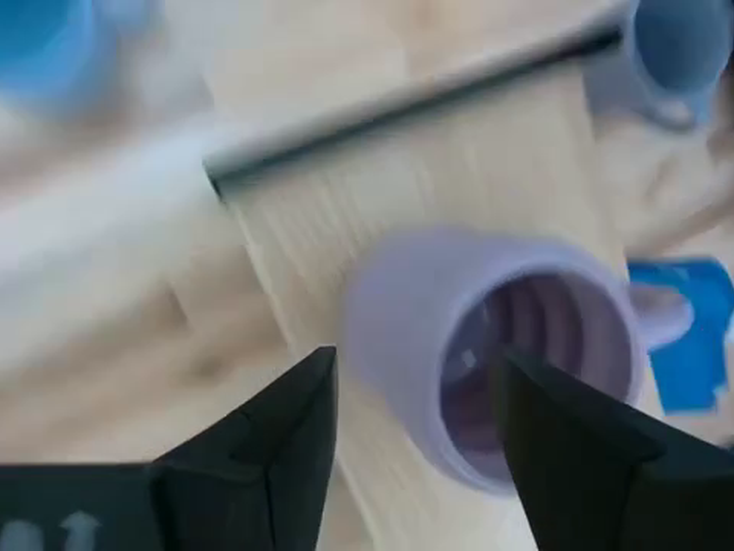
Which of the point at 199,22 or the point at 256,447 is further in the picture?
the point at 199,22

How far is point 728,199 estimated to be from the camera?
19.32 inches

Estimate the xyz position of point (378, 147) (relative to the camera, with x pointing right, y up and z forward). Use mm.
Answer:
(5, 61, 238)

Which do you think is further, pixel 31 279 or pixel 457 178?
pixel 31 279

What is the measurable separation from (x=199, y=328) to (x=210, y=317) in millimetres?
11

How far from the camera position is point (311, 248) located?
0.236 metres

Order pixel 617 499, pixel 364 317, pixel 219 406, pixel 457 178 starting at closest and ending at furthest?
1. pixel 617 499
2. pixel 364 317
3. pixel 457 178
4. pixel 219 406

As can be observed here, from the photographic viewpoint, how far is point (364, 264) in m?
0.241

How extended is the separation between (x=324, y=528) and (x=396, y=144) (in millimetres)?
333

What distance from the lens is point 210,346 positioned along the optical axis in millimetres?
372

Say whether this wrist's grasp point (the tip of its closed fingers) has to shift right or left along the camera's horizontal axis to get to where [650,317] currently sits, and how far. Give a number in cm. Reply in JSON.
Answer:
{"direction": "right", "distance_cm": 9.9}

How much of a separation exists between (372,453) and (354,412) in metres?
0.026

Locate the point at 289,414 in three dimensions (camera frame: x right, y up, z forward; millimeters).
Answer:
(-11, -20, 72)

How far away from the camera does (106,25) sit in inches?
11.00

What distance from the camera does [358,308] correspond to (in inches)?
8.82

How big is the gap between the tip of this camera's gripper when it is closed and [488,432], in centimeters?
10.7

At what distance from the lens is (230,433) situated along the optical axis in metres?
0.066

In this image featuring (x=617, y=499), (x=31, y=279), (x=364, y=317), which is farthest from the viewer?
(x=31, y=279)

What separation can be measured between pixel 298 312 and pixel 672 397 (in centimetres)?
42.3

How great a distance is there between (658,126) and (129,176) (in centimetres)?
45.5

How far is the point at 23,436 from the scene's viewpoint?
13.57 inches

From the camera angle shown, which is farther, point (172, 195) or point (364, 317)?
point (172, 195)

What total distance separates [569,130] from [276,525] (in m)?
0.261

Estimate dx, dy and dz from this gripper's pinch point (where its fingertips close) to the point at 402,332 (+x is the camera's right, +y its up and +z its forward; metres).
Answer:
(0.003, 0.000, 0.066)

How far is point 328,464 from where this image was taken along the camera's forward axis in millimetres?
92

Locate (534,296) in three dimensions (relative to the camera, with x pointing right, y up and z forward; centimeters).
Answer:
(7.4, -0.9, 21.9)

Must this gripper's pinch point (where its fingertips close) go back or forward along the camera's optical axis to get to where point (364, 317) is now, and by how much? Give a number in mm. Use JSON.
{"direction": "forward", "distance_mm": 104}
